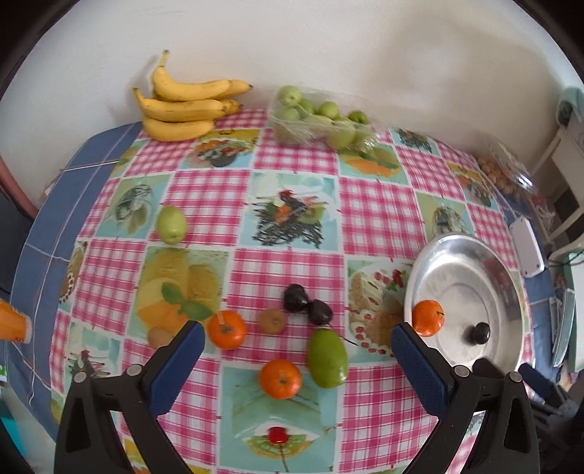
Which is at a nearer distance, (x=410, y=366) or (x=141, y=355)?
(x=410, y=366)

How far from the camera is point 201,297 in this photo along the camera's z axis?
224 mm

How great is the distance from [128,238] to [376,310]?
0.332 metres

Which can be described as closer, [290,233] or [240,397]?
[240,397]

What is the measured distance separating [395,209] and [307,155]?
157mm

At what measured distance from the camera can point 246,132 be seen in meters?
0.352

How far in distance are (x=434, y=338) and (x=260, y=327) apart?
0.650 feet

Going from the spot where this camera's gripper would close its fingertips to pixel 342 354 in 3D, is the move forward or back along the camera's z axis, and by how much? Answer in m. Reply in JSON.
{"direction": "forward", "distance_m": 0.051}

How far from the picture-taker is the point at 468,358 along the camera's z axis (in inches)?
7.99

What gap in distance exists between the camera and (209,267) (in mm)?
239

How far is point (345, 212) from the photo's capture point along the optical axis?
0.927ft

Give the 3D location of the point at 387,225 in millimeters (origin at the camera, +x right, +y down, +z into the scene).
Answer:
(121, -41, 279)

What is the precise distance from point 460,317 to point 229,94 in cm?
52.7

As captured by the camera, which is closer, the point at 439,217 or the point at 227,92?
the point at 439,217

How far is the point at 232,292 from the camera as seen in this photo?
0.229 metres

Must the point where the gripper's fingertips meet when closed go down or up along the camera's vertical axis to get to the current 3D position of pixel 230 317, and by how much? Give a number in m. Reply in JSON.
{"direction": "down", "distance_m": 0.020}

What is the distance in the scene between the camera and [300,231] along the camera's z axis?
0.266m

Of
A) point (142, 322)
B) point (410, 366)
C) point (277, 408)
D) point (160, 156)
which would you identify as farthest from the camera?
point (160, 156)

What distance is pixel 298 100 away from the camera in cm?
32.1

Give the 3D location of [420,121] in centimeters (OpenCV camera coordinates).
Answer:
(27.7, -30.2, 37.5)

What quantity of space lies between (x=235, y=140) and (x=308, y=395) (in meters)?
0.386

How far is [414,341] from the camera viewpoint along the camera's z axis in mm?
86

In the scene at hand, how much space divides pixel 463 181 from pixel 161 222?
52.0 centimetres

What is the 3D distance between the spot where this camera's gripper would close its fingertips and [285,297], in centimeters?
8.2

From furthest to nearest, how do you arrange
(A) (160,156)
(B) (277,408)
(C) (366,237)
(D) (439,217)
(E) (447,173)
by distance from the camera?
(E) (447,173)
(A) (160,156)
(D) (439,217)
(C) (366,237)
(B) (277,408)

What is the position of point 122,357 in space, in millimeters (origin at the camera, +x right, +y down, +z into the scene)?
(-200, 116, 182)

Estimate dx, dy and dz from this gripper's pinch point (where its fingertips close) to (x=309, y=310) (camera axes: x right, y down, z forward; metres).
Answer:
(0.013, 0.016, 0.077)
